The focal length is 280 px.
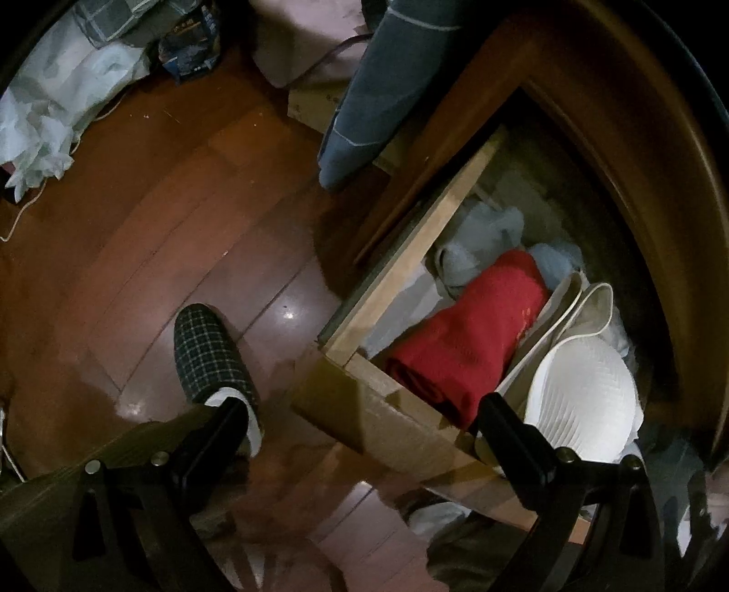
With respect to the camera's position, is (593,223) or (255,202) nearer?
(593,223)

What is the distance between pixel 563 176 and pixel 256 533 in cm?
71.1

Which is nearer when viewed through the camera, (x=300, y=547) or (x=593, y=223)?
(x=593, y=223)

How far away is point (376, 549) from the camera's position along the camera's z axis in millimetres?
432

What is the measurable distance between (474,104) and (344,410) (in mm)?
176

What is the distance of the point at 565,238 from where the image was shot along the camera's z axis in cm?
24.2

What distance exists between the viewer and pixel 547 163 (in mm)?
204

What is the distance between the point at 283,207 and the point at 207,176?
170 millimetres

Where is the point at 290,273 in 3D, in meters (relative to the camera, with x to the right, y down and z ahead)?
(-0.112, -0.063, 0.442)

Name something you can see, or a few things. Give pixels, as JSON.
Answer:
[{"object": "red cloth", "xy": [469, 337]}]

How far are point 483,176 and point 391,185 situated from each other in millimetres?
88

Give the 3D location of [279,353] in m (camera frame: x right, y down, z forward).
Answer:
(-0.128, 0.063, 0.426)

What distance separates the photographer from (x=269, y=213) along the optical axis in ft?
1.455

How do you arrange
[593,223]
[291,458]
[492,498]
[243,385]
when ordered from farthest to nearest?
[291,458]
[243,385]
[593,223]
[492,498]

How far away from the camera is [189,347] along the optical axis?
34.9cm

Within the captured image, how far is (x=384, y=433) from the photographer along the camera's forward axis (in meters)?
0.109

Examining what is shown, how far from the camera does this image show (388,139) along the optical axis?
0.198m

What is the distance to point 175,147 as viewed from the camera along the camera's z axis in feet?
1.353
